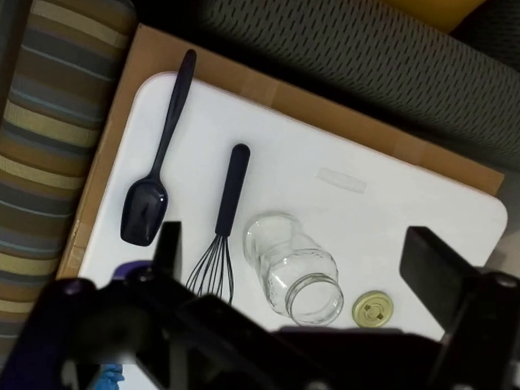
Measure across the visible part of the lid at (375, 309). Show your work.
Actual size ≈ 6.7 cm
Opposite edges: (352, 309), (392, 309)
Size in pixels = 392 - 352 = 40 px
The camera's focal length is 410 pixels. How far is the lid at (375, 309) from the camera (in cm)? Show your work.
Distance from the camera = focal length · actual size / size in pixels = 410 · 6.7 / 40 = 68.7 cm
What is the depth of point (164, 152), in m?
0.526
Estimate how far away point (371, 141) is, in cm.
61.2
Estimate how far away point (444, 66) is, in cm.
60.9
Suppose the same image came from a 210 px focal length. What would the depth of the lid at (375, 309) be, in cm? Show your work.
Distance from the camera = focal length · actual size / size in pixels = 210 · 6.7 / 40 = 35.2 cm
